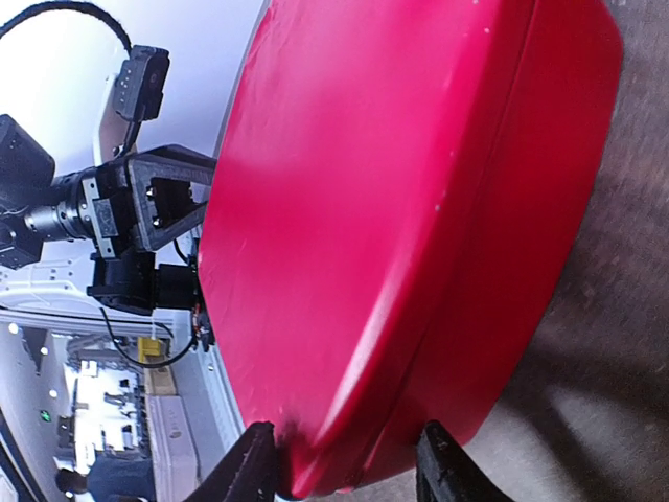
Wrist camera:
Depth reading at the point at x=368, y=395?
[1] 0.044 meters
[2] 0.067 meters
[2]
Depth reading at the point at x=124, y=66?
[1] 0.185 meters
[2] 0.120 meters
[1]
Depth reading at the point at x=53, y=115?
[1] 0.815 meters
[2] 1.541 meters
[3] 2.914 meters
[4] 0.431 meters
[4]
Depth reading at the point at x=210, y=71?
[1] 0.270 meters
[2] 0.514 meters
[2]
Depth reading at the point at x=82, y=259?
[1] 0.793 meters
[2] 1.651 meters
[3] 0.183 meters
[4] 0.381 meters
[4]
